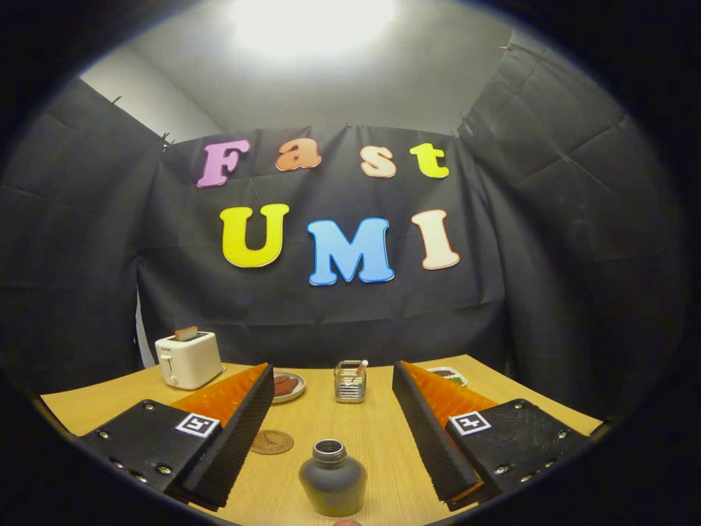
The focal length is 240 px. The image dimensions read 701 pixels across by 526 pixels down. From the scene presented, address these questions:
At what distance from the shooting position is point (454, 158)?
103.0 centimetres

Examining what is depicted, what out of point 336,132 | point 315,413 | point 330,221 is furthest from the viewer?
point 336,132

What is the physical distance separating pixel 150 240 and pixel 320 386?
117.4 cm

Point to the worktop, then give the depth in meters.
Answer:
(374, 438), 0.320 meters

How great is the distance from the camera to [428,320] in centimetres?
82.4

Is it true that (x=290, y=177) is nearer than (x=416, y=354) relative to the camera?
No

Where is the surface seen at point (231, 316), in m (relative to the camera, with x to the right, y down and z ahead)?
(-0.489, 0.250, 0.873)

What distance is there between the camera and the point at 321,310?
0.877m

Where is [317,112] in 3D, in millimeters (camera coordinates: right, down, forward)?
(-372, -2148, 2376)

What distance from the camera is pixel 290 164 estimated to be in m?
1.046

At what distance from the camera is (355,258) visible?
3.019 ft

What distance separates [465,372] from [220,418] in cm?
68.1

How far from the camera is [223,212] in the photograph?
3.198 feet

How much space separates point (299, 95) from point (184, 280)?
105.01 inches

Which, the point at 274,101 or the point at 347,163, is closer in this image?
the point at 347,163

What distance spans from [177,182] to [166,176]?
152 millimetres

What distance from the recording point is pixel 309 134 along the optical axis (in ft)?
3.591

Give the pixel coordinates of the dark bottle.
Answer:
(333,478)

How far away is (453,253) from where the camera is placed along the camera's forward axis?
88.0 centimetres
